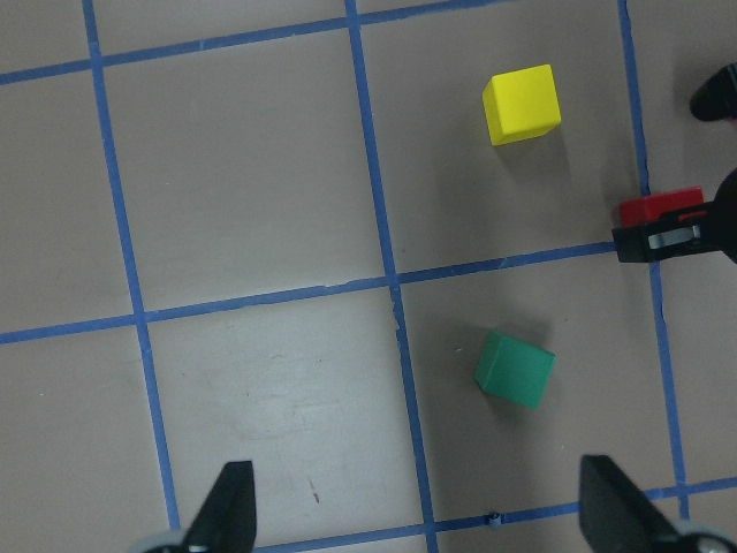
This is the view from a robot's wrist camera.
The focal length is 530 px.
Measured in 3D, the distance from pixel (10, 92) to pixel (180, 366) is 11.8 in.
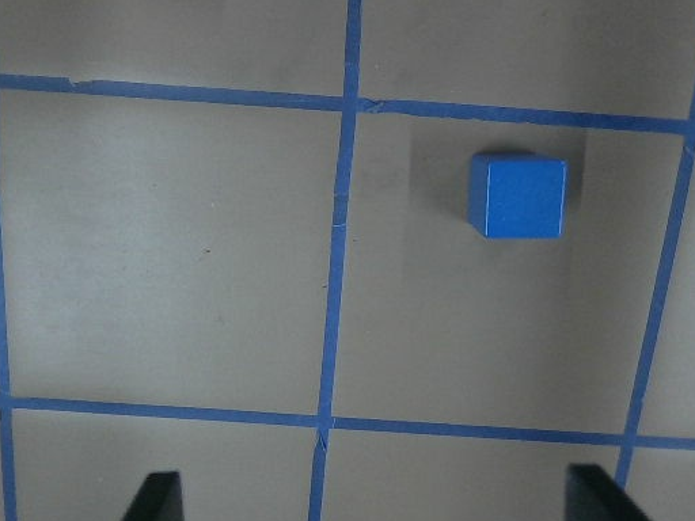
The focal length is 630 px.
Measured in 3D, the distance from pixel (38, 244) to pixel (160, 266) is 3.5 in.
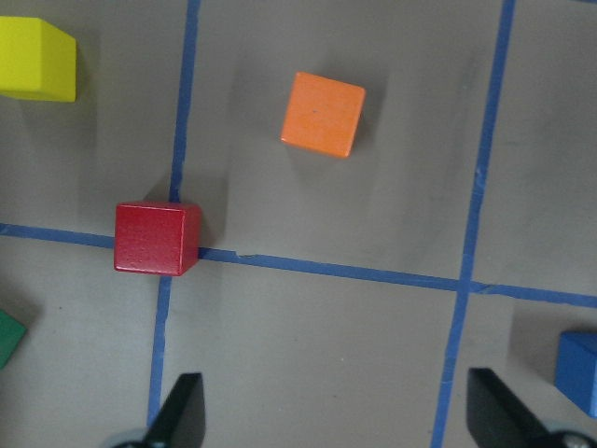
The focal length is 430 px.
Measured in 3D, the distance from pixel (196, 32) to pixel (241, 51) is 1.5 in.
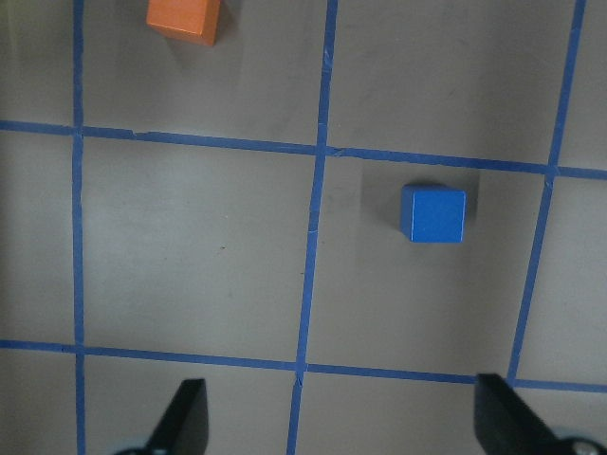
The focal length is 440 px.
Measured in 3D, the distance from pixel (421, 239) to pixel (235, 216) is 7.5 in.
